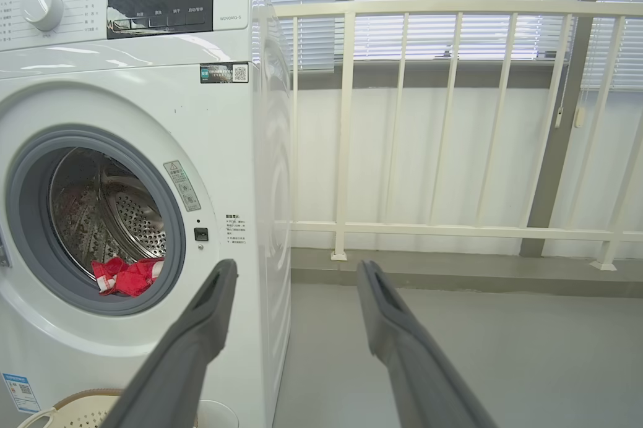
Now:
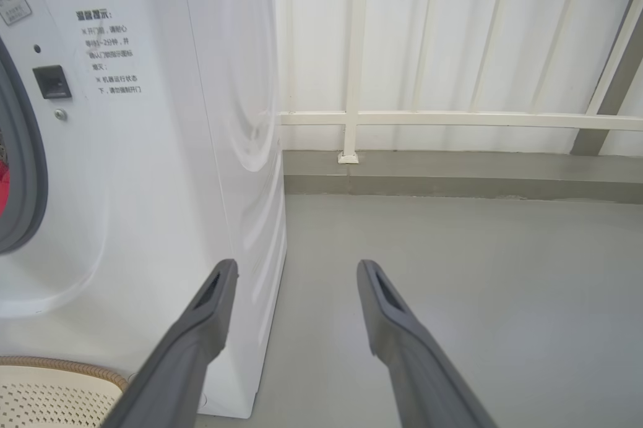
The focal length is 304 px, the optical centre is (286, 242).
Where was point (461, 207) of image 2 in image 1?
[430, 297]
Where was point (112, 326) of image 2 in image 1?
hidden
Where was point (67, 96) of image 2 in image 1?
[206, 240]
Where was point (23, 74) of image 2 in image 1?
[187, 229]
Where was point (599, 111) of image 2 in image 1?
[528, 225]
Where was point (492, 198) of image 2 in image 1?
[454, 291]
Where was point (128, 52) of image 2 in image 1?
[243, 229]
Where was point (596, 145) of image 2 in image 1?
[538, 249]
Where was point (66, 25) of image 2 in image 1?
[219, 217]
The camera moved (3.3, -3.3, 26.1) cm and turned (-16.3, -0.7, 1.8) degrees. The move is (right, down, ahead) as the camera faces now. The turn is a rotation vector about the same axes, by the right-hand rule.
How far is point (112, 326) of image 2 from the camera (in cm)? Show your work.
In image 1: hidden, so can't triangulate
Depth by eye ≈ 34.2 cm
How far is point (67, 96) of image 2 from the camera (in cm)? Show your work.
In image 1: (206, 240)
Lens distortion: small
With the camera's turn undone = (206, 240) rotated by (16.3, 0.7, -1.8) degrees = (205, 154)
Disparity in x = 205 - 67 = 138 px
Pixels from centre = 205 - 286 = -81 px
Depth = (focal length × move right - pixels from centre × move ahead) / disparity = (304 × 3.3 - (-81) × 26.1) / 138 = (1003.2 - (-2114.1)) / 138 = 3117.3 / 138 = 22.6 cm
